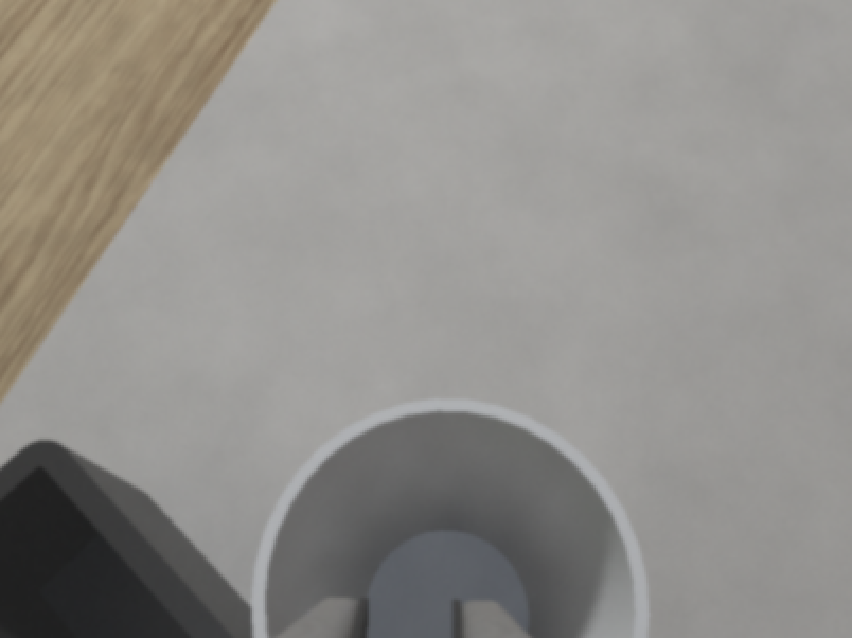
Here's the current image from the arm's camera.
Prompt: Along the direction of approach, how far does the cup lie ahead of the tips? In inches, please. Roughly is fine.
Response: 6 inches

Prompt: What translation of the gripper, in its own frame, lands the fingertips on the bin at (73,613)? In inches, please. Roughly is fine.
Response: left: 5 inches / down: 3 inches / forward: 5 inches

